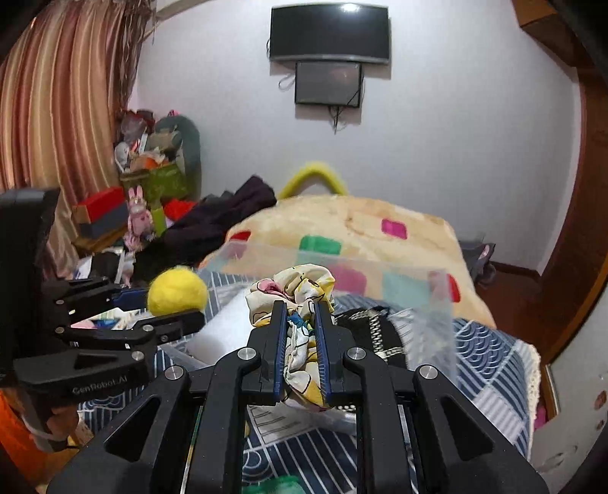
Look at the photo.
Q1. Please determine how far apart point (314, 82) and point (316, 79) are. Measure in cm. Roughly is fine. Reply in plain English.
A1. A straight line from point (314, 82) to point (316, 79) would be 2 cm long.

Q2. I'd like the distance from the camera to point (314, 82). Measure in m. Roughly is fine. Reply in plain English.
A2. Point (314, 82) sits 1.10 m from the camera.

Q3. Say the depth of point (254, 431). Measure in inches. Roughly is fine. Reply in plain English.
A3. From the lens, point (254, 431) is about 6 in away.

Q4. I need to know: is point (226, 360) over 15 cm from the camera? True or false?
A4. false

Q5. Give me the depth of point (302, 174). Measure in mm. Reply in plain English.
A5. The camera is separated from point (302, 174) by 1476 mm.

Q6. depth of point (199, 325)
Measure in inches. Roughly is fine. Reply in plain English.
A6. The distance between the lens and point (199, 325) is 6 in.

